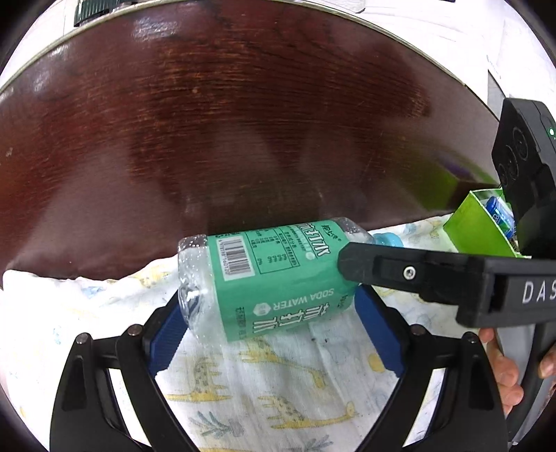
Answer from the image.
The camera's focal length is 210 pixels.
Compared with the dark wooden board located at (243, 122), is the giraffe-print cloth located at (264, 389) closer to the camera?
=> No.
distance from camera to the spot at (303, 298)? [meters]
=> Approximately 0.093 meters.
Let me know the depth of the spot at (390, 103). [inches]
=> Its depth is about 3.5 inches.
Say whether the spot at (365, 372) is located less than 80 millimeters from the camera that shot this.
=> No.
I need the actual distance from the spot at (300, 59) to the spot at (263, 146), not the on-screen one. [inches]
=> I'd say 1.7 inches.
